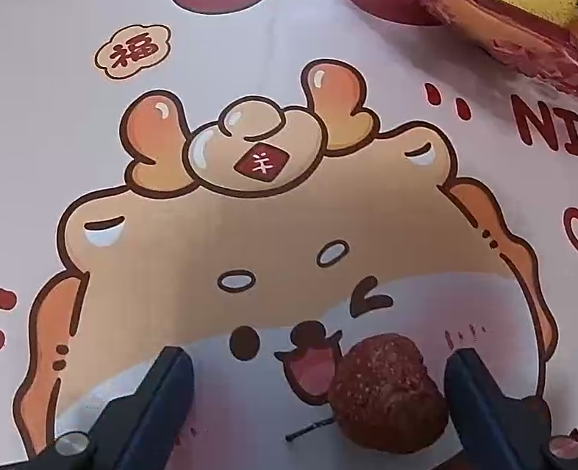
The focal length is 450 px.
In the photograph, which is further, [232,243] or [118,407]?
[232,243]

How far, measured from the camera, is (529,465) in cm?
6.7

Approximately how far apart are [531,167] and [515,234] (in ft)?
0.123

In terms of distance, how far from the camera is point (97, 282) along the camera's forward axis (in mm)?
135

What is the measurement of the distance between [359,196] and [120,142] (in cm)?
9.1

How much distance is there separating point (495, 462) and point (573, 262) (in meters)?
0.109

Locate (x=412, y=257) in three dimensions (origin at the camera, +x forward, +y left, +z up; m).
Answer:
(0.147, -0.041, -0.008)

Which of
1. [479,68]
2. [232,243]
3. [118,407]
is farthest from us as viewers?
[479,68]

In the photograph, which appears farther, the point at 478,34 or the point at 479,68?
the point at 479,68

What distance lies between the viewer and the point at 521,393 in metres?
0.127

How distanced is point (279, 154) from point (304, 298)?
55mm

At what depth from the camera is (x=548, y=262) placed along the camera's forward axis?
0.494 ft

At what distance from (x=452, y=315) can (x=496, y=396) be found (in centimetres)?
5.2

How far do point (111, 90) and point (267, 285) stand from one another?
107 mm

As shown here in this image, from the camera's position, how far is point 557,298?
144 mm

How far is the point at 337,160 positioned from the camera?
0.535ft

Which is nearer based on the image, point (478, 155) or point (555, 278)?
point (555, 278)

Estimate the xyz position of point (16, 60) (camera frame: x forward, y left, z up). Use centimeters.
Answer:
(18.0, 13.4, 8.5)

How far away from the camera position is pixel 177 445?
11.4 cm

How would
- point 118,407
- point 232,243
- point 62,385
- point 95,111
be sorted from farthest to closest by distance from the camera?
1. point 95,111
2. point 232,243
3. point 62,385
4. point 118,407

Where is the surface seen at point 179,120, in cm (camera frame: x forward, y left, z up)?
(16.7, 4.2, 4.4)

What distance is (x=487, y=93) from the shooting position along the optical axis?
0.625 ft

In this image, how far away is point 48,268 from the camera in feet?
0.443
